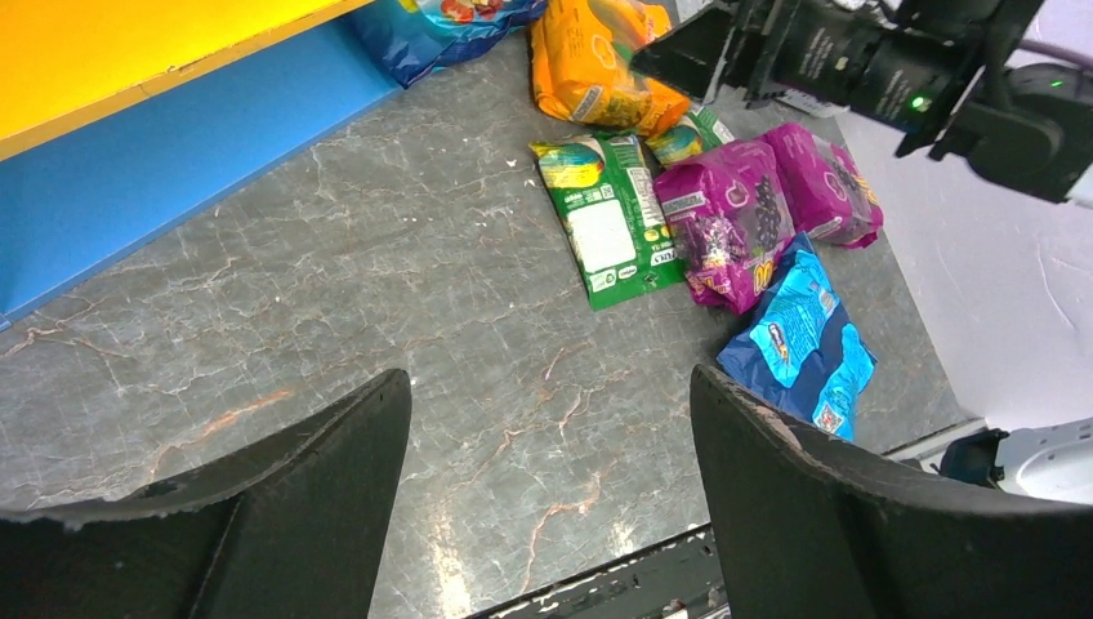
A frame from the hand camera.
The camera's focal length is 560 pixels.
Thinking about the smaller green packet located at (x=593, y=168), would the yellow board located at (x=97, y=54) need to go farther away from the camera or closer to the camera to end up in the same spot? farther
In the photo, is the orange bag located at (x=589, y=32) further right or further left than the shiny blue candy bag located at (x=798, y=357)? left
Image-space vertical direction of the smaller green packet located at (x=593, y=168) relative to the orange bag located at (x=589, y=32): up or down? down
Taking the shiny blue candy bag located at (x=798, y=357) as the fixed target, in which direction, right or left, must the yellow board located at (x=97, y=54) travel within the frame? right
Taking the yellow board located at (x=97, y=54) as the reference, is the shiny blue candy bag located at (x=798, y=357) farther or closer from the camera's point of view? farther
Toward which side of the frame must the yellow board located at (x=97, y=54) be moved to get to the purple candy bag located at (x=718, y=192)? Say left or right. right
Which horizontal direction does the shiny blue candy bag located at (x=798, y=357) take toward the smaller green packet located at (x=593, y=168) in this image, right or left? left
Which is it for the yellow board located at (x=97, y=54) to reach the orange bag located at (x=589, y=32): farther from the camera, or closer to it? farther
